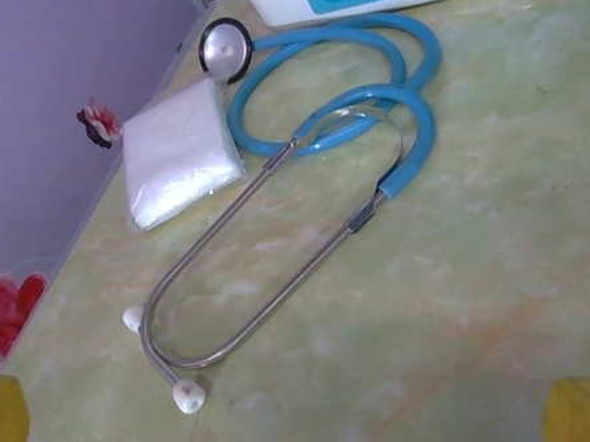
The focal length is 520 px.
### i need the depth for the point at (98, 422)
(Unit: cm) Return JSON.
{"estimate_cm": 23.1}

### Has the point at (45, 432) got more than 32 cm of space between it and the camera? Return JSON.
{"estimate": false}

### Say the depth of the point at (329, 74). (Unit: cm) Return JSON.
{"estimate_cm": 32.3}

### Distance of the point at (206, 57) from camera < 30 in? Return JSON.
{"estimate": true}

